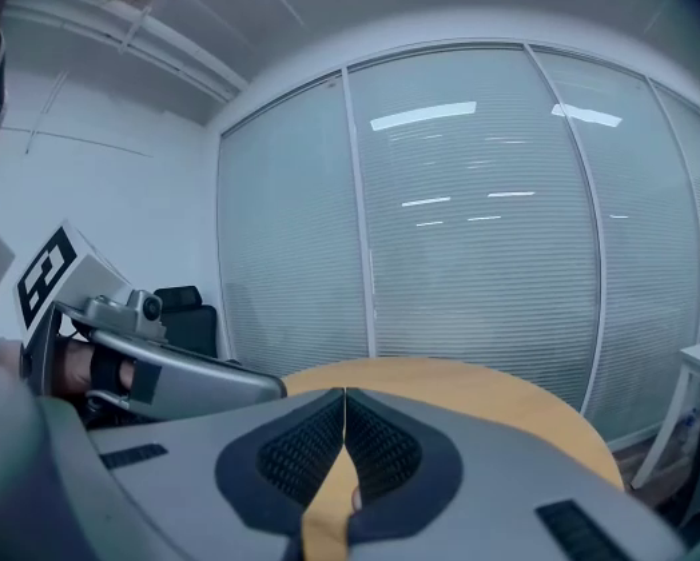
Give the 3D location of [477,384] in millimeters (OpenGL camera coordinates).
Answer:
(426, -340, -561)

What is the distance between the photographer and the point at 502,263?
2.359ft

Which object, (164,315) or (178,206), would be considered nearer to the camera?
(164,315)

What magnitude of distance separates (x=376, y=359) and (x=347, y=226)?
632mm

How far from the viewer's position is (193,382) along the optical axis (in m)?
0.077

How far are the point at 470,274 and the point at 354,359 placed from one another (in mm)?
630

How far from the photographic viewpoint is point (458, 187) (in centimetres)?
76.2

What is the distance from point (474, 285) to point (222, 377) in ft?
2.953

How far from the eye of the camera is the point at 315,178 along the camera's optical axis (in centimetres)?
98.5

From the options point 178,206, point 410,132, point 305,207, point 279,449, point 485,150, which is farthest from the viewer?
point 178,206

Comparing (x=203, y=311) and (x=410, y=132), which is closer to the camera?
(x=410, y=132)

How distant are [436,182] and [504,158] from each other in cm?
32.9

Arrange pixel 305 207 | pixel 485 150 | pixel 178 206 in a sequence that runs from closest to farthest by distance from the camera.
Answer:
pixel 485 150
pixel 305 207
pixel 178 206

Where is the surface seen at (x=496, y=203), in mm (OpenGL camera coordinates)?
(607, 322, -711)

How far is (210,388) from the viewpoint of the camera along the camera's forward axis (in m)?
0.081

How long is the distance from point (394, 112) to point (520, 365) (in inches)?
51.56

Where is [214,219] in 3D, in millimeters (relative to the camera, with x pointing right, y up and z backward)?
(-969, 445, -1256)

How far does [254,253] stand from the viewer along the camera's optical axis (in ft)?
3.788

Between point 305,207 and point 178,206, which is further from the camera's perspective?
point 178,206

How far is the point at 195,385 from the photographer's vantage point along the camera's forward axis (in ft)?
0.253

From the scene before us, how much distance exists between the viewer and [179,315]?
1.086 m

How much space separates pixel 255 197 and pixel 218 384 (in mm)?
1296

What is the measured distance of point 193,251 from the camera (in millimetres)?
1295
